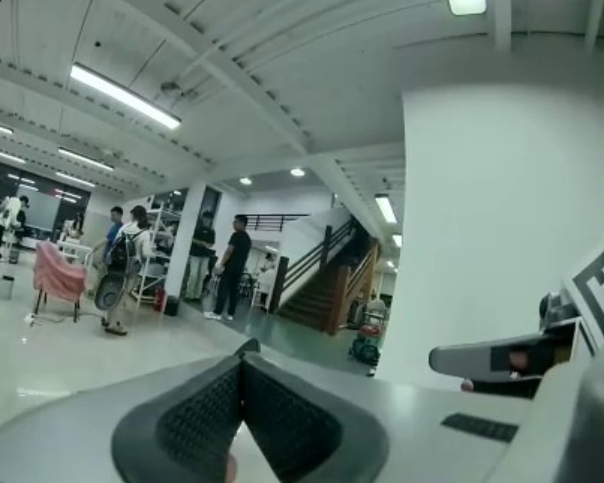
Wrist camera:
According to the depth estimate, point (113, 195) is 4.06 metres from the camera.
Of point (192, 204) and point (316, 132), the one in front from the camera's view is point (316, 132).
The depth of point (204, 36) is 1.33 metres.
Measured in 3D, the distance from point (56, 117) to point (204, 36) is 3.29 metres.
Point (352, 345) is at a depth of 3.03 metres.
